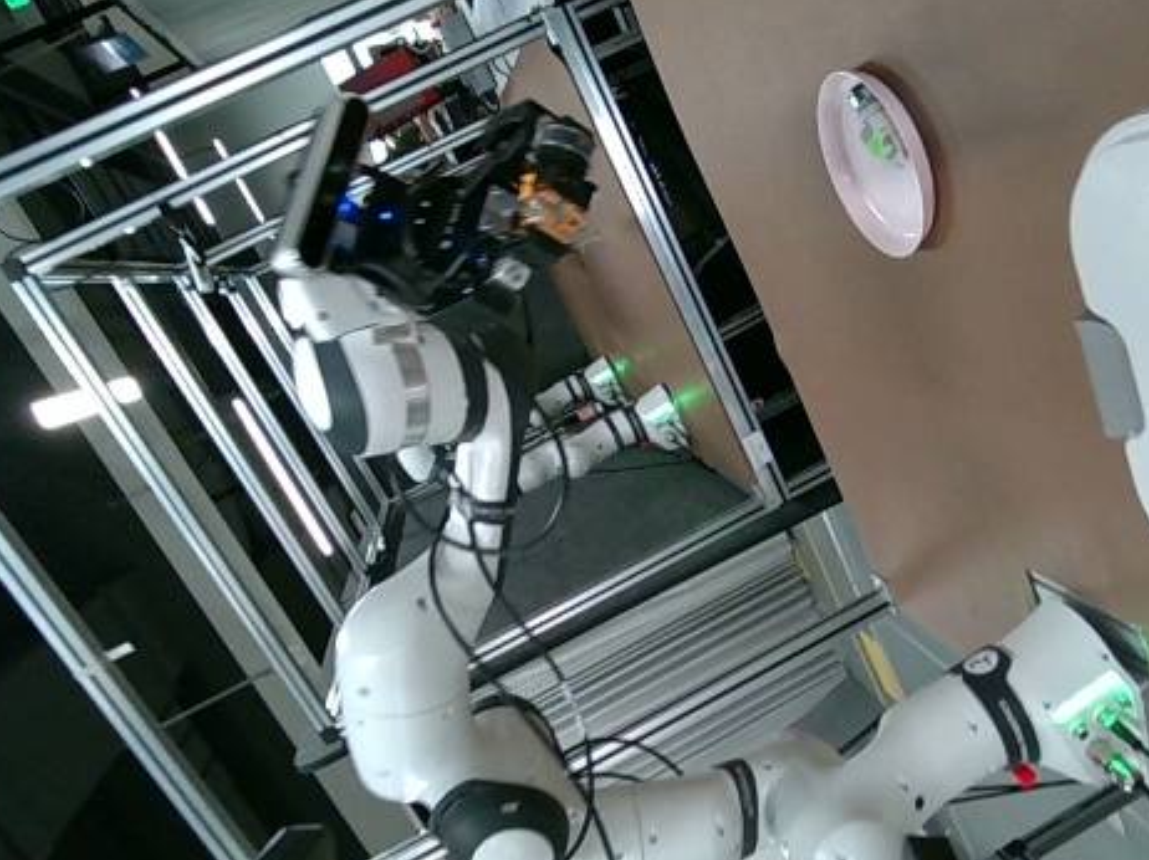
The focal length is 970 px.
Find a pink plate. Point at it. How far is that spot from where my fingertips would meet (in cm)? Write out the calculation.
Where the fingertips would meet: at (627, 856), depth ≈ 16.4 cm
Pink plate: at (874, 160), depth ≈ 91.6 cm
Ahead = object depth - fingertip depth = 91.6 - 16.4 = 75.2 cm
Right of the fingertips ≈ 18.6 cm
Down from the fingertips ≈ -39.0 cm
Distance = √(ahead² + right² + down²) = √(75.2² + 18.6² + (-39.0)²) = 86.7 cm
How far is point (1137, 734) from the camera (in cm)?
97.9
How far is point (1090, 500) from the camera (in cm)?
88.3
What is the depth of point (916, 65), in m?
0.794
